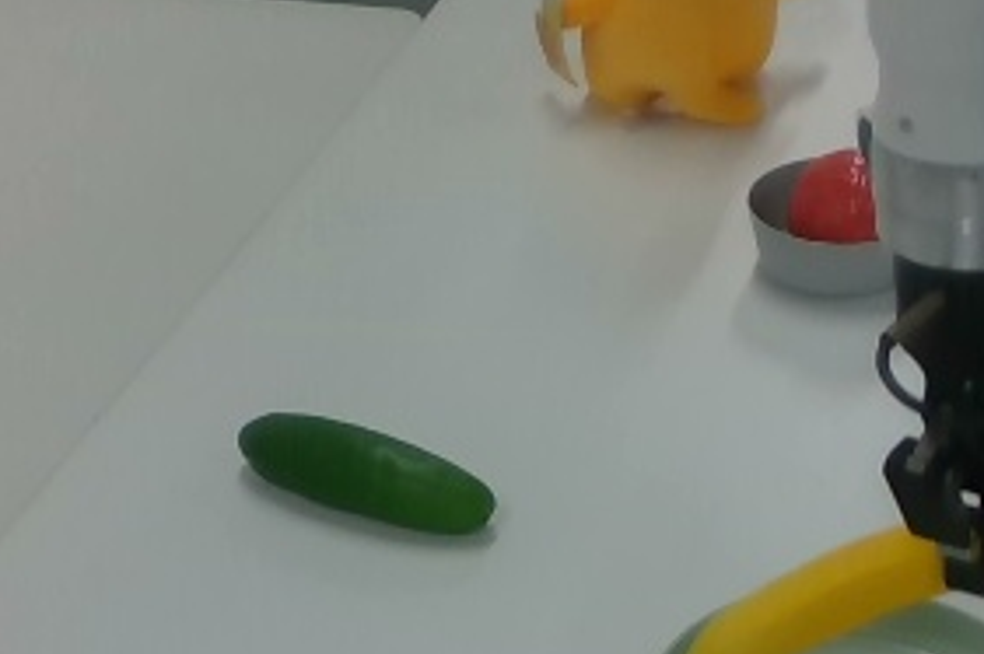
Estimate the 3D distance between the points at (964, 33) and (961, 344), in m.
0.142
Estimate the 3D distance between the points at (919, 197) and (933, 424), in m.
0.107
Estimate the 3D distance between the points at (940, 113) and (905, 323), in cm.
11.0
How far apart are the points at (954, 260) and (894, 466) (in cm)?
9.7
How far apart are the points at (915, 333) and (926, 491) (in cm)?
6.7
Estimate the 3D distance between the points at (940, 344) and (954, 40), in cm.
14.2
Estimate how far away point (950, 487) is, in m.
0.907
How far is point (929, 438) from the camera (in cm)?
90.6
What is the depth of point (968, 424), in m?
0.907
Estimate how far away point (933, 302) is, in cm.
88.5
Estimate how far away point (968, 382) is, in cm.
89.9
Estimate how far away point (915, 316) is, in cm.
89.8
